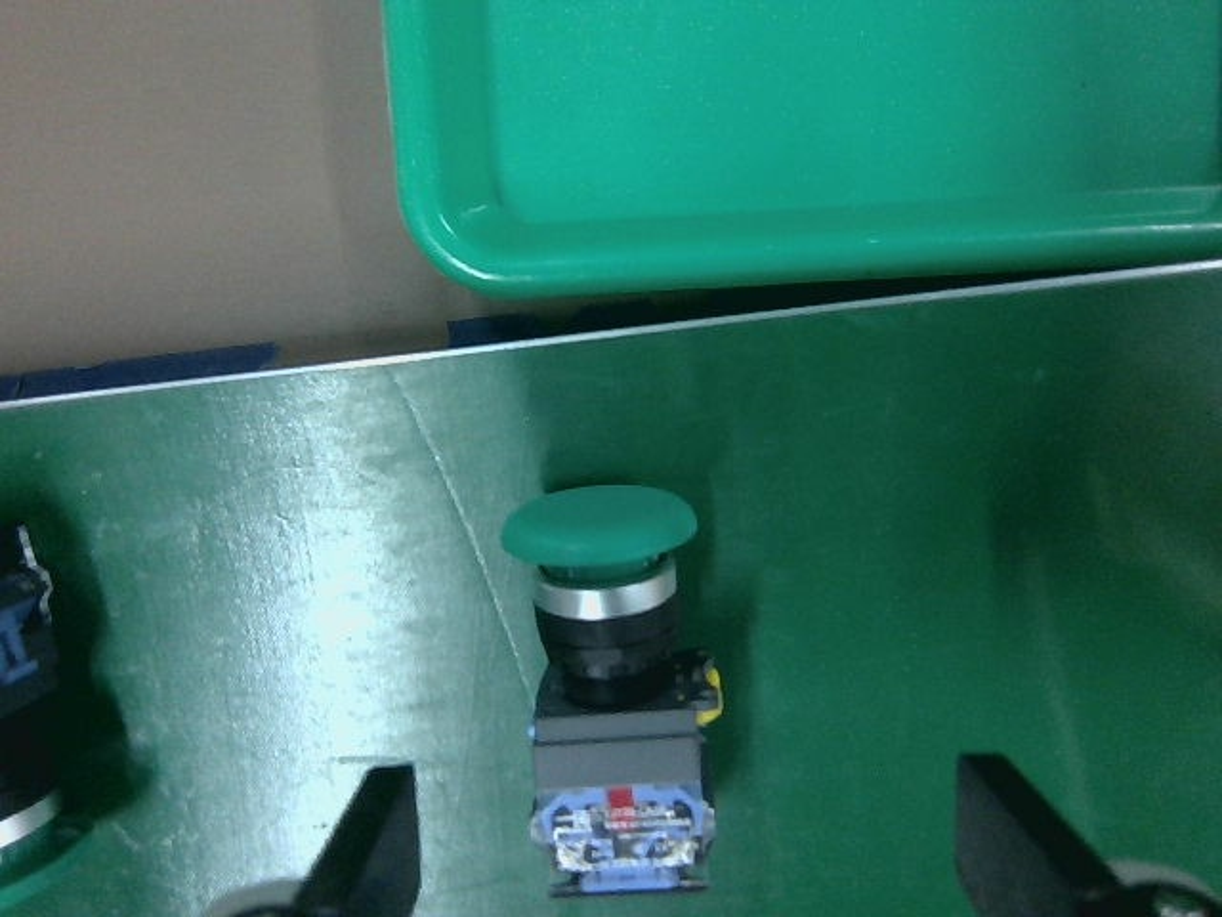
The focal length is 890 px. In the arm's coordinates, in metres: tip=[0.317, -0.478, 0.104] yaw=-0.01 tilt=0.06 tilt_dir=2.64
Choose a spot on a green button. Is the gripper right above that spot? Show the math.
Green button: pixel (583, 530)
Going straight down, the gripper lands at: (679, 762)
Gap right in the picture ≈ -0.017 m
Gap up in the picture ≈ 0.043 m
Picture right, in the arm's axes = (cos(yaw), sin(yaw)) = (cos(-0.01), sin(-0.01)) = (1.000, -0.010)
Picture up, in the arm's axes = (-sin(yaw), cos(yaw)) = (0.010, 1.000)
Move = gap right · picture right + gap up · picture up = -0.017 · (1.000, -0.010) + 0.043 · (0.010, 1.000) = (-0.017, 0.043) m
New position = tip + move = (0.317, -0.478) + (-0.017, 0.043) = (0.300, -0.435) m
Distance to move = √((-0.017)² + 0.043²) = 0.046 m
Lined up (within 0.02 m)? 0.046 ≥ 0.02, so no
